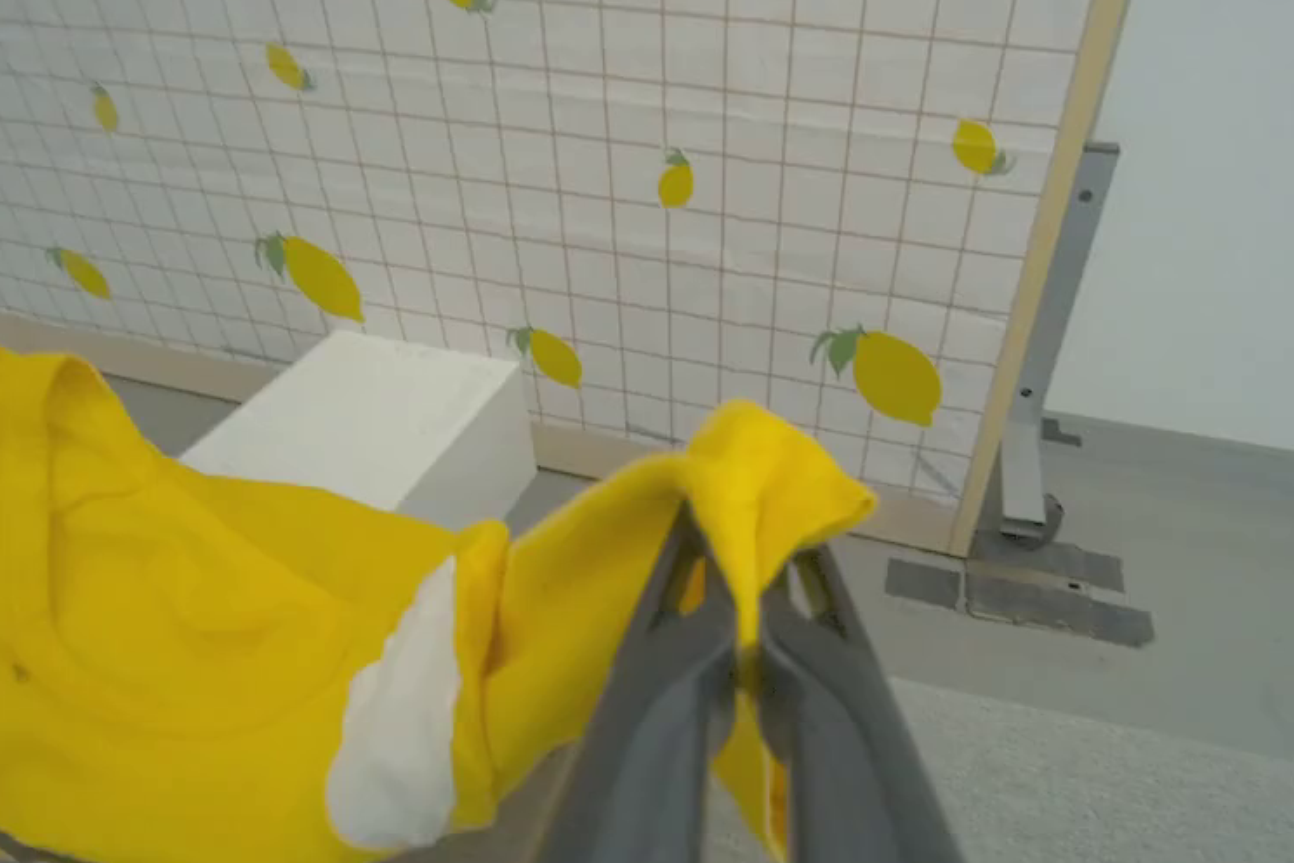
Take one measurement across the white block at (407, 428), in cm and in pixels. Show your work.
True span ~ 27.3 cm
Opposite edges: (256, 394), (532, 457)
Apparent span = sqrt((532 - 256)**2 + (457 - 394)**2) = 283 px
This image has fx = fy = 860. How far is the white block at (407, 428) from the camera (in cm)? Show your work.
Depth = focal length * true span / apparent span = 860 * 27.3 / 283 = 83.0 cm
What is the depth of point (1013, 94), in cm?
59.7
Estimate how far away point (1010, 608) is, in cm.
81.3
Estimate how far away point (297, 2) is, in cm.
70.2
